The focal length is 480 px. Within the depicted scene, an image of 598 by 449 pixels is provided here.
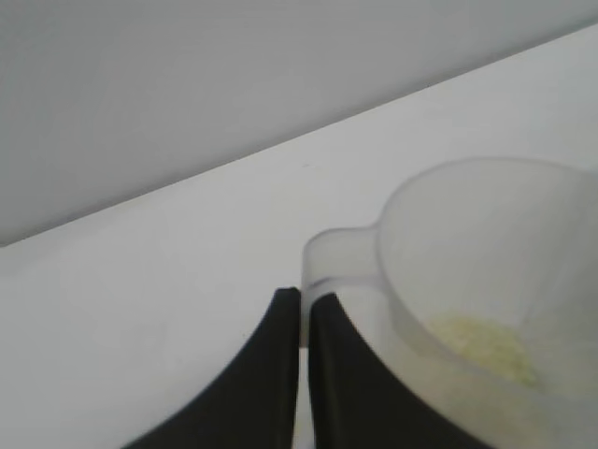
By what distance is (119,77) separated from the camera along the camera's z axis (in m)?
0.316

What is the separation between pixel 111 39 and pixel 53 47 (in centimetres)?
3.3

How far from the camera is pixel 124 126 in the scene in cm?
34.1

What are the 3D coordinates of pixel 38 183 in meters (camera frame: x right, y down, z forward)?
(-0.192, -0.020, 0.350)

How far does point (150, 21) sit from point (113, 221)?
14.1 centimetres

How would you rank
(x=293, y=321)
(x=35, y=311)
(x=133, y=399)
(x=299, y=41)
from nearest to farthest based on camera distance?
(x=293, y=321), (x=133, y=399), (x=35, y=311), (x=299, y=41)

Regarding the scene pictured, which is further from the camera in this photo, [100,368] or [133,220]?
[133,220]

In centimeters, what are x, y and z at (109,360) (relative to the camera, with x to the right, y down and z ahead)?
(-9.9, 7.5, 24.6)

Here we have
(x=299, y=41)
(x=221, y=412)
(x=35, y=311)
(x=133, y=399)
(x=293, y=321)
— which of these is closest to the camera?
(x=221, y=412)

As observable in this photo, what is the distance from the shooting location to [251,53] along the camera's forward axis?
335mm

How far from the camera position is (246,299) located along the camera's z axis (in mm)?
256

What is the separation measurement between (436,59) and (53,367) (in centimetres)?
34.0

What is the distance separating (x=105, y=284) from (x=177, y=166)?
0.116 meters

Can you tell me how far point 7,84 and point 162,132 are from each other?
0.320 feet

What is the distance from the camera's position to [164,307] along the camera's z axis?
0.874ft

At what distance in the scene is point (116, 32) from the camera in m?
0.298

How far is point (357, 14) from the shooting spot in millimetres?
340

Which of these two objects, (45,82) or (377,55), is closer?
(45,82)

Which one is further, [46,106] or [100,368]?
[46,106]

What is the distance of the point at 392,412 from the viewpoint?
0.070 metres

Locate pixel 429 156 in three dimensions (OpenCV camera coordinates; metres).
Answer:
(0.082, -0.036, 0.318)

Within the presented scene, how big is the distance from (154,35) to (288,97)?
10.6 cm

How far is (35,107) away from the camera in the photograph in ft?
1.026
